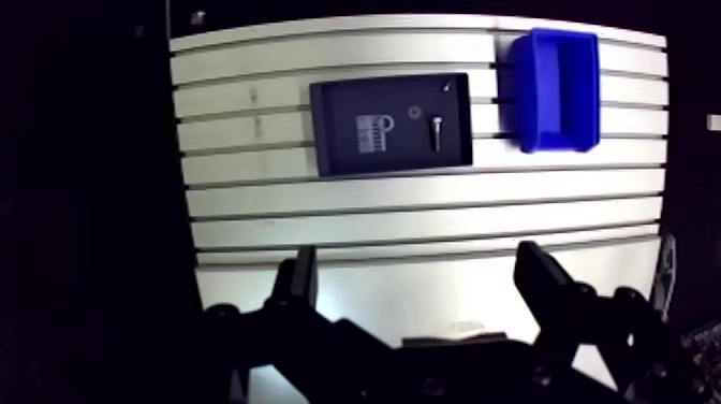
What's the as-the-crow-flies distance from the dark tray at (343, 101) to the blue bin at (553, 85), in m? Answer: 0.308 m.
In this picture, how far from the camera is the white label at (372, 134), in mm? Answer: 553 mm.
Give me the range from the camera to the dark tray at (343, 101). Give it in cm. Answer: 54.2 cm.
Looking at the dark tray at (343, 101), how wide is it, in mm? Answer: 128 mm.
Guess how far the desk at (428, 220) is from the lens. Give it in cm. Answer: 58.9 cm.
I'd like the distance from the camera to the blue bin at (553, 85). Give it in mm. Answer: 529 mm.
